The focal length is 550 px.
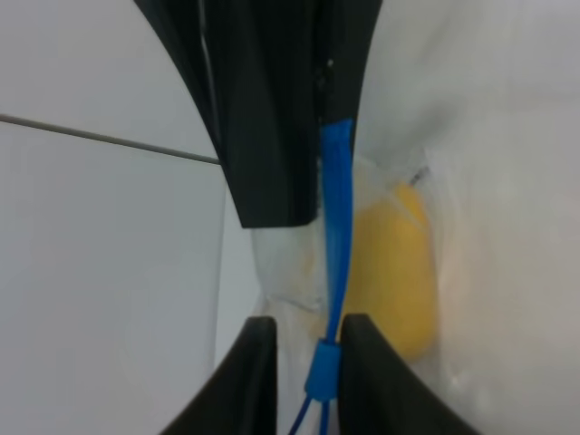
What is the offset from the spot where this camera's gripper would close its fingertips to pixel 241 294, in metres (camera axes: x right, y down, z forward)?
(-0.054, 0.040, 0.400)

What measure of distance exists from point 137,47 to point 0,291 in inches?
11.29

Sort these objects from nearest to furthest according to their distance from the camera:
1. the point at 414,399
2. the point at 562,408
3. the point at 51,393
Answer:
the point at 414,399 < the point at 562,408 < the point at 51,393

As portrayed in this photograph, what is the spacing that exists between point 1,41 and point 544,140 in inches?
19.45

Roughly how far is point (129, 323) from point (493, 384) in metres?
0.347

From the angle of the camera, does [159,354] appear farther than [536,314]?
Yes

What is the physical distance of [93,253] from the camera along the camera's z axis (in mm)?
521

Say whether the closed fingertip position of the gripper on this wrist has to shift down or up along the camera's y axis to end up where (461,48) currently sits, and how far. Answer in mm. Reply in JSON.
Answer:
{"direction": "up", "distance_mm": 141}

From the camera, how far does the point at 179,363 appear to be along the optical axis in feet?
1.731

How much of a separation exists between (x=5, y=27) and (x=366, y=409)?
573mm

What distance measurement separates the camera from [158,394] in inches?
20.02

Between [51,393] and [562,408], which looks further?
[51,393]

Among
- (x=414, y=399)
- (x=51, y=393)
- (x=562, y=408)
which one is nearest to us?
(x=414, y=399)

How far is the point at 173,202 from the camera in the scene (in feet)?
1.888

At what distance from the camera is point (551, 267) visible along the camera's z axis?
0.273 meters

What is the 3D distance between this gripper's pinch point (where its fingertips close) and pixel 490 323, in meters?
0.200

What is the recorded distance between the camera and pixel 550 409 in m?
0.255

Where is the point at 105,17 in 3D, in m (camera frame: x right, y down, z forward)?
(-0.201, -0.215, 0.589)

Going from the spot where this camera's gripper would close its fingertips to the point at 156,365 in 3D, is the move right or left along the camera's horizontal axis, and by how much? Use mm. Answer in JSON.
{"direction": "left", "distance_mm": 133}

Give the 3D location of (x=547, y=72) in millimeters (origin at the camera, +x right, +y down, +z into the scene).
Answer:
(137, -81, 302)

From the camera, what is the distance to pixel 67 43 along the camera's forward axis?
561mm

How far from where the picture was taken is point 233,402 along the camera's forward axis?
0.086 meters

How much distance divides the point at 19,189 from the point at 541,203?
438 millimetres

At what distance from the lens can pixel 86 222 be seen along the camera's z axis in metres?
0.527

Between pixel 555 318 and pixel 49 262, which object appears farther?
pixel 49 262

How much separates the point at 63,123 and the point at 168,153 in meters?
0.105

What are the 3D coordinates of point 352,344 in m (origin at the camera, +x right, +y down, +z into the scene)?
(0.011, 0.024, 0.106)
